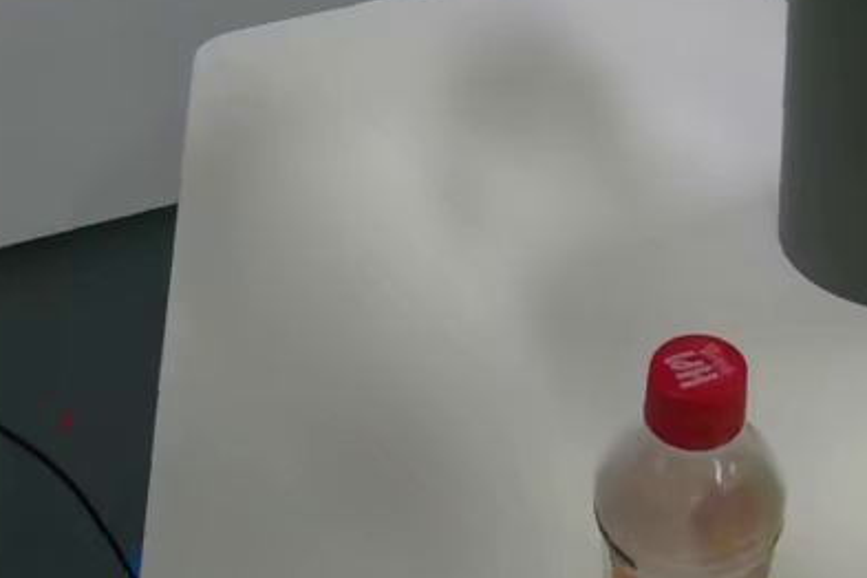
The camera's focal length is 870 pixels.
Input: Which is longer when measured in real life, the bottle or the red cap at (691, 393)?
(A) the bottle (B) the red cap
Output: A
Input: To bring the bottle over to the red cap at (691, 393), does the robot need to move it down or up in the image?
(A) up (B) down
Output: A
